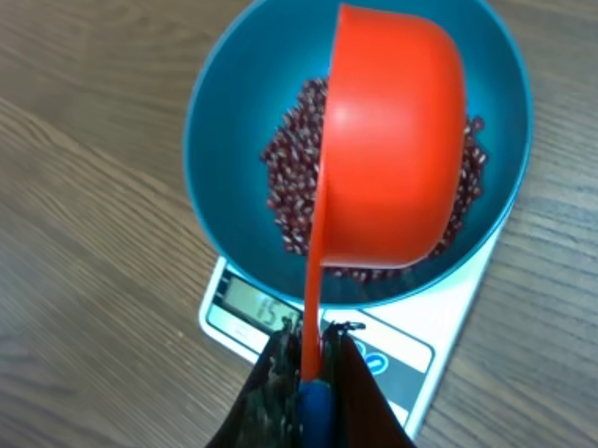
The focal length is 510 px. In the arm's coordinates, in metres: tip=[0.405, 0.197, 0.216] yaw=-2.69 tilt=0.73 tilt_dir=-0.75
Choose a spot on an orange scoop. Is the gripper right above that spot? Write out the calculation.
Orange scoop: pixel (394, 120)
Going straight down, the gripper lands at: (437, 318)
Gap right in the image: about 0.017 m, after correcting for the viewing angle (in raw pixels, the point is left of the landing spot)
Gap up in the image: about 0.041 m
Image right, in the arm's axes = (cos(yaw), sin(yaw)) = (cos(-2.69), sin(-2.69)) = (-0.900, -0.436)
Image up, in the arm's axes = (-sin(yaw), cos(yaw)) = (0.436, -0.900)
Move = gap right * image right + gap up * image up = 0.017 * (-0.900, -0.436) + 0.041 * (0.436, -0.900) = (0.003, -0.044) m
New position = tip + move = (0.405, 0.197) + (0.003, -0.044) = (0.408, 0.153) m
Length of the move = sqrt(0.003^2 + (-0.044)^2) = 0.044 m
Lined up (within 0.02 m)? 0.044 >= 0.02, so no
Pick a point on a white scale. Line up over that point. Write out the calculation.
White scale: pixel (408, 337)
Going straight down, the gripper lands at: (437, 318)
Gap right in the image: about -0.016 m
Gap up in the image: about -0.010 m
Image right, in the arm's axes = (cos(yaw), sin(yaw)) = (cos(-2.69), sin(-2.69)) = (-0.900, -0.436)
Image up, in the arm's axes = (-sin(yaw), cos(yaw)) = (0.436, -0.900)
Move = gap right * image right + gap up * image up = -0.016 * (-0.900, -0.436) + (-0.010) * (0.436, -0.900) = (0.010, 0.016) m
New position = tip + move = (0.405, 0.197) + (0.010, 0.016) = (0.415, 0.213) m
Length of the move = sqrt(0.010^2 + 0.016^2) = 0.019 m
Lined up before moving (within 0.02 m)? 0.019 < 0.02, so yes
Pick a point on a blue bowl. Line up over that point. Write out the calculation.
Blue bowl: pixel (272, 49)
Going straight down, the gripper lands at: (437, 318)
Gap right in the image: about -0.080 m
Gap up in the image: about 0.145 m
Image right, in the arm's axes = (cos(yaw), sin(yaw)) = (cos(-2.69), sin(-2.69)) = (-0.900, -0.436)
Image up, in the arm's axes = (-sin(yaw), cos(yaw)) = (0.436, -0.900)
Move = gap right * image right + gap up * image up = -0.080 * (-0.900, -0.436) + 0.145 * (0.436, -0.900) = (0.135, -0.096) m
New position = tip + move = (0.405, 0.197) + (0.135, -0.096) = (0.540, 0.101) m
Length of the move = sqrt(0.135^2 + (-0.096)^2) = 0.166 m
Lined up before moving (within 0.02 m)? 0.166 >= 0.02, so no
